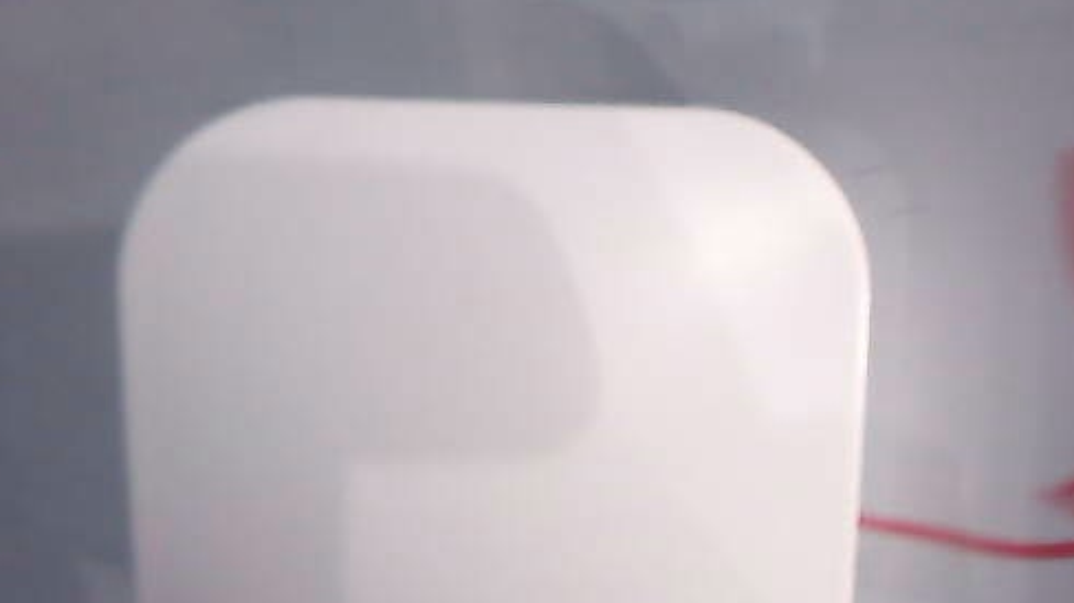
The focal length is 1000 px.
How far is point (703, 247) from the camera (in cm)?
8.6
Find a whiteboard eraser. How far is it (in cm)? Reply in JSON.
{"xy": [496, 379], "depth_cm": 8.6}
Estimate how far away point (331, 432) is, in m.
0.086
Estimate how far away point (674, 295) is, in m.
0.086
